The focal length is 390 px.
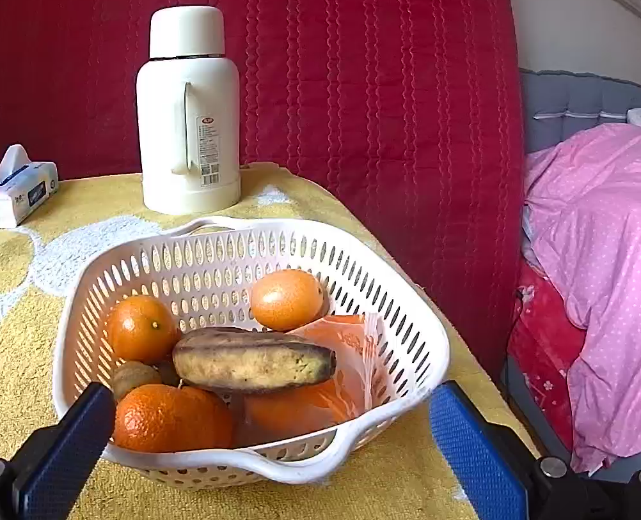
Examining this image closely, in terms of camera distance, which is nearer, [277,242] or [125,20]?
[277,242]

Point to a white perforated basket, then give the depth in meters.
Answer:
(208,266), 0.248 meters

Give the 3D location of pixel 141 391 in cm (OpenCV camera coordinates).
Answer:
(-6.6, 4.9, 13.0)

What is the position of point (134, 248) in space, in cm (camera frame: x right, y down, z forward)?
(-11.3, -0.8, 22.2)

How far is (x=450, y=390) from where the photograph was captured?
0.107m

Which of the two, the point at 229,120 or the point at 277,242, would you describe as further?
the point at 229,120

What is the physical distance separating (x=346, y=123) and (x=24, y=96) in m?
0.871

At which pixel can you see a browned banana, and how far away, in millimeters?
(254,359), 146 millimeters

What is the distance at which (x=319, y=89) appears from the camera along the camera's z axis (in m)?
0.927

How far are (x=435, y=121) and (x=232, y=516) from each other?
1.034 m

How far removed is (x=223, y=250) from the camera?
9.84 inches

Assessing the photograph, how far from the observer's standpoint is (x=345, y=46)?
2.996 ft

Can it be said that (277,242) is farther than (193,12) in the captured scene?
No

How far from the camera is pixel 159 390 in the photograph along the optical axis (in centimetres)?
13.2

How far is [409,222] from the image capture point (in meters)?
1.027

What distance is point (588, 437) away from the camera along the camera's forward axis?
72.2 centimetres

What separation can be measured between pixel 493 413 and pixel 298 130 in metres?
0.848

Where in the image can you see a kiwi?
(132, 377)

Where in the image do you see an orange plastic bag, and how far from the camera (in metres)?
(347,361), 0.176 metres

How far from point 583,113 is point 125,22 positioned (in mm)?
1657

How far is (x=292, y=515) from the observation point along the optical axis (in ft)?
0.501
